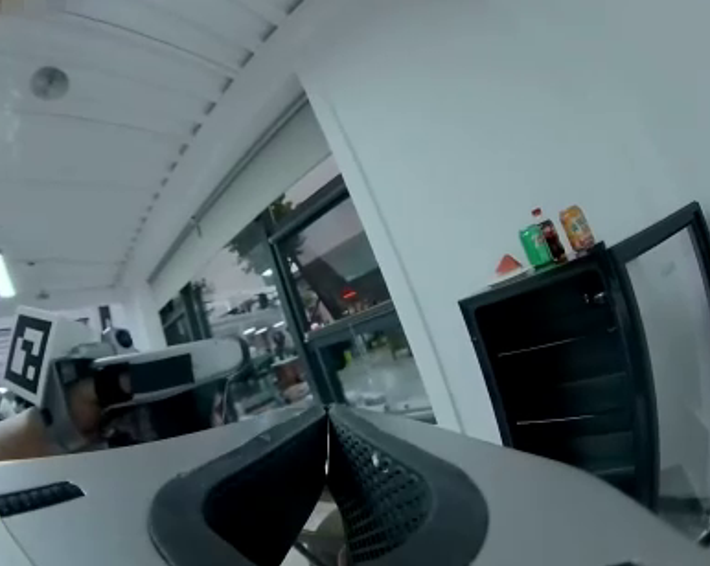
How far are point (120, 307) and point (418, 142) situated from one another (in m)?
4.62

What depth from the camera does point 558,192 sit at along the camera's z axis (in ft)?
2.65

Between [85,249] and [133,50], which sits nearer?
[133,50]

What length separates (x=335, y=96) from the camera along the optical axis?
4.116ft

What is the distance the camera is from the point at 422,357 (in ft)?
3.78

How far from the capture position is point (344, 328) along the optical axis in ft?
5.57

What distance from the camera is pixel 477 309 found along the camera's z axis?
0.70 m

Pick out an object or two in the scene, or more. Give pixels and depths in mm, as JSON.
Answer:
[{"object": "fridge", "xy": [582, 366], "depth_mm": 568}]

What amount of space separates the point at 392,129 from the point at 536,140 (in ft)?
1.89

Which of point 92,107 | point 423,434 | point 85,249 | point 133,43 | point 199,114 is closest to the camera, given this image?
point 423,434

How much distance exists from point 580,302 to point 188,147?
269.8cm

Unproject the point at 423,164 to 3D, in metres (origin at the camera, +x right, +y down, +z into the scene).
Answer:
(0.281, -0.471, 1.055)

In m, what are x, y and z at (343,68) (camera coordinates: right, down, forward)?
(-0.042, -1.100, 1.216)

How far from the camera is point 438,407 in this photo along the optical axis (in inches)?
44.08

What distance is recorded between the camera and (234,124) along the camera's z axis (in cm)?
168.5

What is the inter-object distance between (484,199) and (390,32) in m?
0.95

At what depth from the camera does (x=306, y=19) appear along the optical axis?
1289 mm

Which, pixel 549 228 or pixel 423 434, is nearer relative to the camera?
pixel 423 434
